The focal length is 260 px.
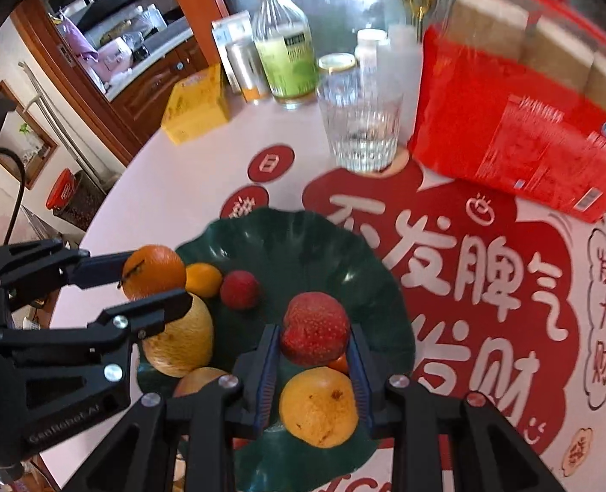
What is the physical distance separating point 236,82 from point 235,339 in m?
0.414

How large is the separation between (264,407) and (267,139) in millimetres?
318

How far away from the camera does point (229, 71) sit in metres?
0.367

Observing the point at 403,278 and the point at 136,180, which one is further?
the point at 136,180

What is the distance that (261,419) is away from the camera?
0.220 ft

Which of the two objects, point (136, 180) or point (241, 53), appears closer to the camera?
point (241, 53)

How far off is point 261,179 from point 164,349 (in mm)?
206

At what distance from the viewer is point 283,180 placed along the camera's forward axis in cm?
28.3

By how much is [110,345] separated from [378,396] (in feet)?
0.329

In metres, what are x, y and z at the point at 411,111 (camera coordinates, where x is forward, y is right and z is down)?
(0.268, 0.128, -0.165)

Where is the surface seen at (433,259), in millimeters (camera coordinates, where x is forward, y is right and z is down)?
(210, 115, 10)

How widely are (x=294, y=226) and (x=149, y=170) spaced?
302 mm

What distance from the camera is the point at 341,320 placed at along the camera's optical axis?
109mm

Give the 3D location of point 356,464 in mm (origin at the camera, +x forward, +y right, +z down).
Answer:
(128, 35, 147)

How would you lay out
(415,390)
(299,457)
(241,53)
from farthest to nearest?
(241,53) > (299,457) > (415,390)

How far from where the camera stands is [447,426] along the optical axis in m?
0.058

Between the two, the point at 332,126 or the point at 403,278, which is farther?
the point at 332,126

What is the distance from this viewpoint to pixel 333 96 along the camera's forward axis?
307 millimetres

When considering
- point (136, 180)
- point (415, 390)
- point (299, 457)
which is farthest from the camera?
point (136, 180)

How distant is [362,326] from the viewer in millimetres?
185

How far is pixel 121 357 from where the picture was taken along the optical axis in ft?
0.252

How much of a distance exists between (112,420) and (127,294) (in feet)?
0.653

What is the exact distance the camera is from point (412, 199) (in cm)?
24.1
